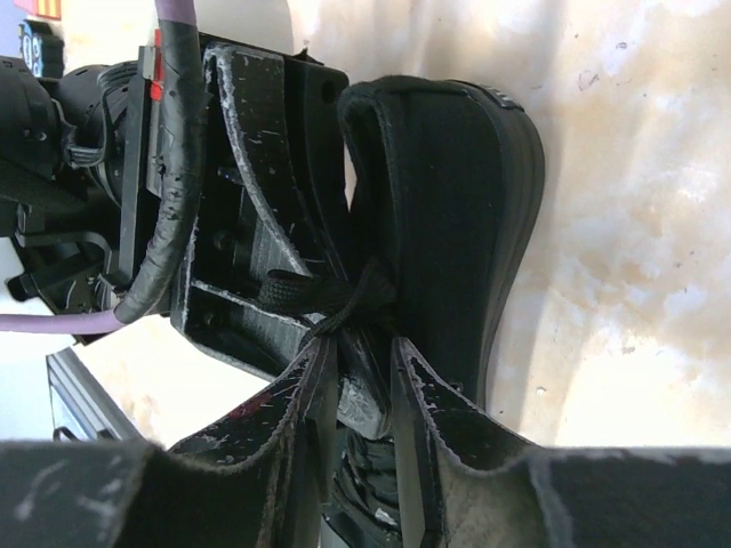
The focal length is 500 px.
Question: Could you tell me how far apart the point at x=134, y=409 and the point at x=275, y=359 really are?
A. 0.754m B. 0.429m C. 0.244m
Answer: B. 0.429m

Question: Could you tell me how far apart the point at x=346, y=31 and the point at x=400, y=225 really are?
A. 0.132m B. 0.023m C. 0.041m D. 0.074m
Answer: A. 0.132m

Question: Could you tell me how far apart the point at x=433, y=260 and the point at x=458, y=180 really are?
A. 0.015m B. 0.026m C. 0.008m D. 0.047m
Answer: B. 0.026m

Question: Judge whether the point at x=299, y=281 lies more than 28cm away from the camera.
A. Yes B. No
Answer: B. No

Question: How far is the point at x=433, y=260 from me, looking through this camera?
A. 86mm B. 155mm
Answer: B. 155mm

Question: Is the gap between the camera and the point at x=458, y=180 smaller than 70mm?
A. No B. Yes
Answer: A. No

